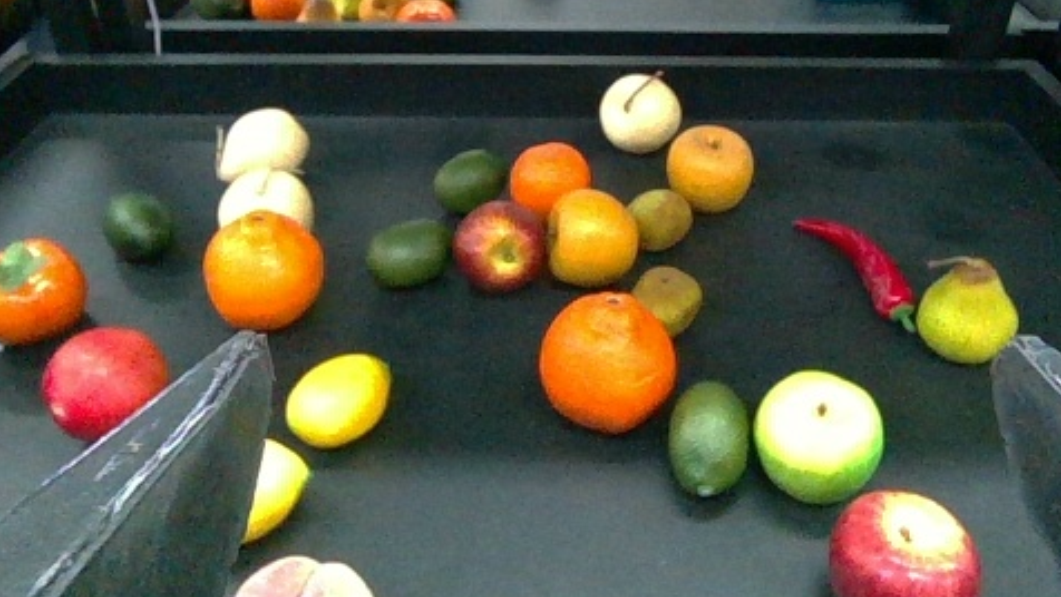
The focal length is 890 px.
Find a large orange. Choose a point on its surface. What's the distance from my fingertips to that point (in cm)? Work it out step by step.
Where the fingertips would meet: pixel (622, 368), depth ≈ 10.0 cm
Large orange: pixel (605, 361), depth ≈ 61.6 cm
Forward = object depth − fingertip depth = 61.6 − 10.0 = 51.6 cm
Right of the fingertips ≈ 2.9 cm
Down from the fingertips ≈ 11.1 cm
Distance = √(forward² + right² + down²) = √(51.6² + 2.9² + 11.1²) = 52.9 cm
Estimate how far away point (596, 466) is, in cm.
62.2
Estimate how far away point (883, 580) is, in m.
0.486
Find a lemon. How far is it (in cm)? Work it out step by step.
Position in the image: (337, 399)
Edges: (300, 440), (380, 360)
Size in pixels = √((380 − 300)² + (440 − 360)²) = 113 px
Real size ≈ 7.8 cm
Depth = focal length × real size / size in pixels = 890 × 7.8 / 113 = 61.4 cm
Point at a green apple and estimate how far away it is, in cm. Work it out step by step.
Position in the image: (819, 437)
Edges: (759, 408), (877, 467)
Size in pixels = √((877 − 759)² + (467 − 408)²) = 132 px
Real size ≈ 8.3 cm
Depth = focal length × real size / size in pixels = 890 × 8.3 / 132 = 56.0 cm
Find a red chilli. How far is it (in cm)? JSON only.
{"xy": [863, 266], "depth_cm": 78.5}
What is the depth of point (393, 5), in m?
1.334
